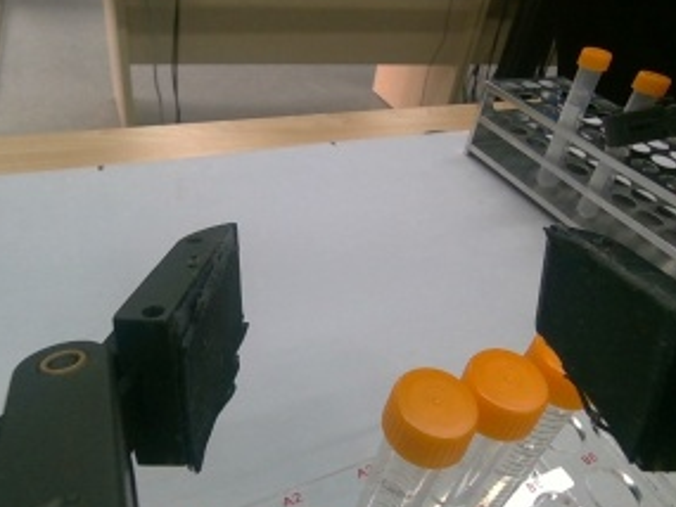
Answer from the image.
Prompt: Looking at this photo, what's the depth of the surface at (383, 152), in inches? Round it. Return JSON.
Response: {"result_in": 19}

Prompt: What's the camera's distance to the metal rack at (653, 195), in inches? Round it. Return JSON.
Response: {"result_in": 14}

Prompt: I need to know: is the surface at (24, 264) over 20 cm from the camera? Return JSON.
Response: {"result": true}

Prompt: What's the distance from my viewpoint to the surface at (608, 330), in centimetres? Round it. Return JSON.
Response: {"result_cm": 8}

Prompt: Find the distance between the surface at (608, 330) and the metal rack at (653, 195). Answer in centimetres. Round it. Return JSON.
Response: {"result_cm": 32}

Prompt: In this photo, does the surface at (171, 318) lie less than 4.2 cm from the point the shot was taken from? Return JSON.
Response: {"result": false}

